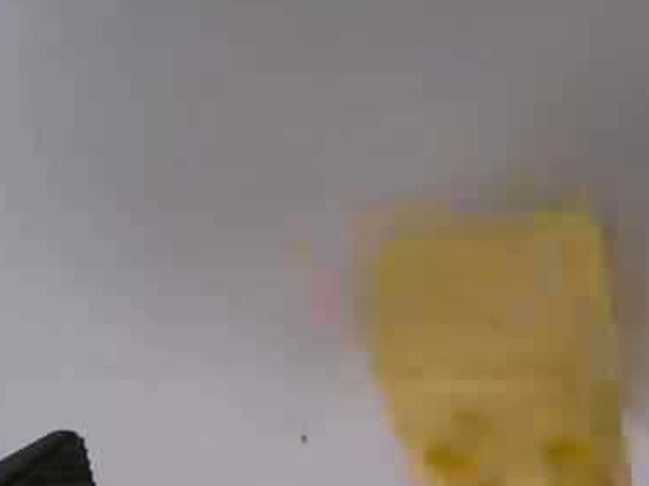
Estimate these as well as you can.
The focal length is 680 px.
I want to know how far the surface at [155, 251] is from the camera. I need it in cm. 11.9 cm
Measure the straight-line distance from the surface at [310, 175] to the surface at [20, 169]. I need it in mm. 49 mm
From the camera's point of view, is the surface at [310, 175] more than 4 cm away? Yes
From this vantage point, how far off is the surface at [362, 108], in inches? 3.6 in
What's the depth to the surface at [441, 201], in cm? 9.8 cm
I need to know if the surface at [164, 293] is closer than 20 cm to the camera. Yes
